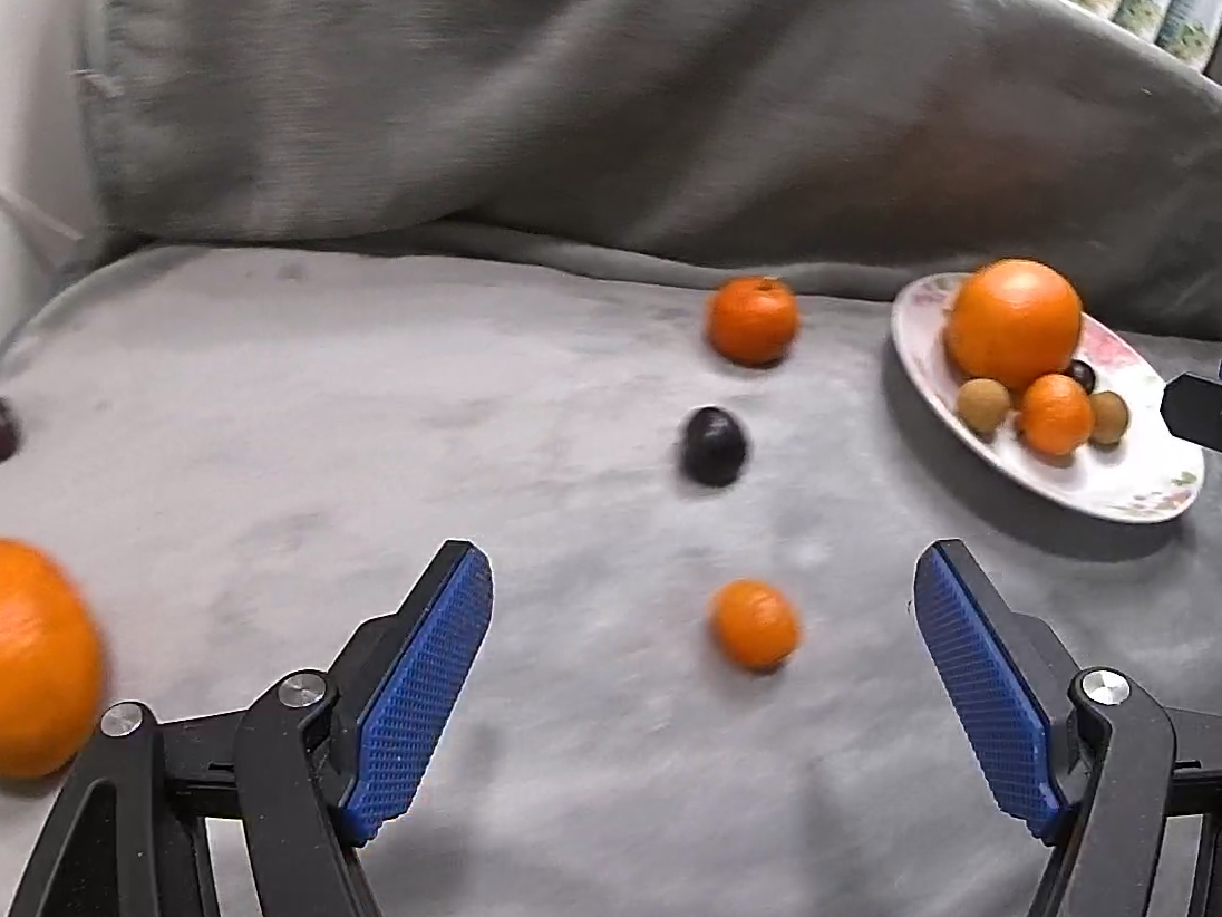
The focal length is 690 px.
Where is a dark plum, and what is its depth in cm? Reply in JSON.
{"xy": [715, 444], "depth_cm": 24.2}
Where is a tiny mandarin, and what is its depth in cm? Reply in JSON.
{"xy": [754, 623], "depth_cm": 18.8}
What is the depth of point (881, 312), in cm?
36.5
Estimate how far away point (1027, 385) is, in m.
0.31
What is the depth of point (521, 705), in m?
0.17
